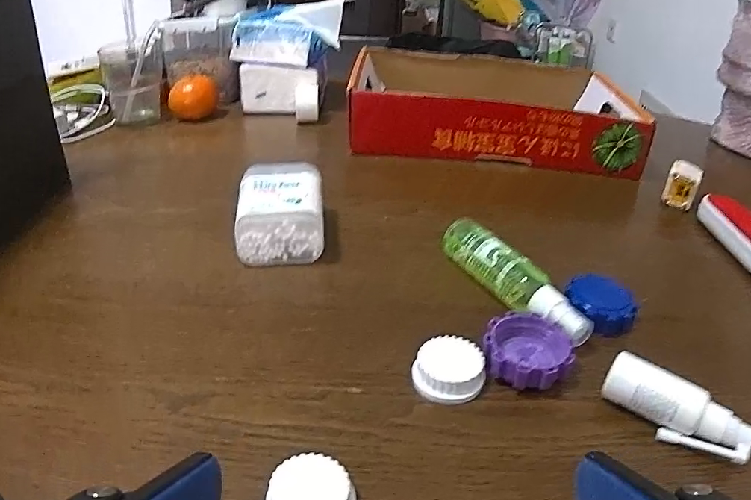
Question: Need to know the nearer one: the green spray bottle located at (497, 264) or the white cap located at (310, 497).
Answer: The closer one is the white cap.

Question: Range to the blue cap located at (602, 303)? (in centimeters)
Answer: Roughly 36.1 centimeters.

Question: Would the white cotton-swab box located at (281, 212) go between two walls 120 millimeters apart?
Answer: yes

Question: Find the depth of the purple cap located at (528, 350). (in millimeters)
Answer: The depth is 334 millimeters.

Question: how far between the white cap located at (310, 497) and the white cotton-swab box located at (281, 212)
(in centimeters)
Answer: Roughly 21.7 centimeters in a straight line.

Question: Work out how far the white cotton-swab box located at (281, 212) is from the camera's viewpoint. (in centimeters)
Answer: Estimated at 38.3 centimeters.

